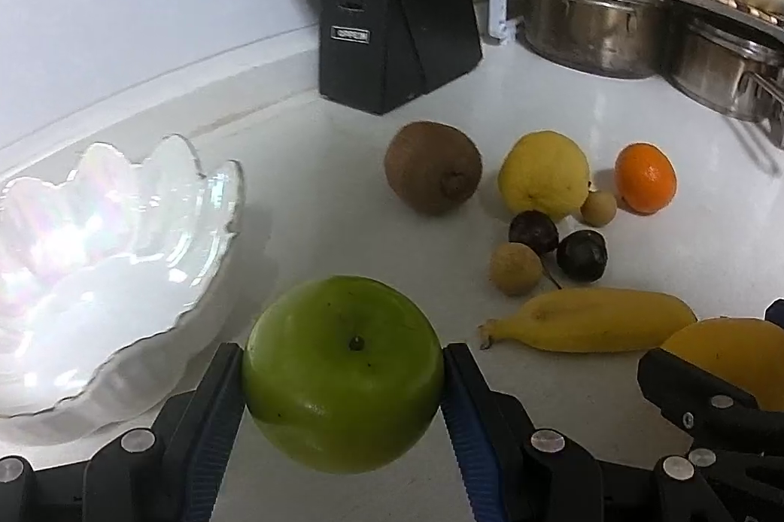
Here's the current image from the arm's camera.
1. Looking at the gripper camera image, is the green apple wider than 0.02 m?
Yes.
2. To bring the shell-shaped white dish at (x=60, y=320) to the green apple, is the motion to the right or to the left in the image?
Right.
3. Compared with the green apple, is the shell-shaped white dish at (x=60, y=320) closer to the camera or farther from it?
Farther.
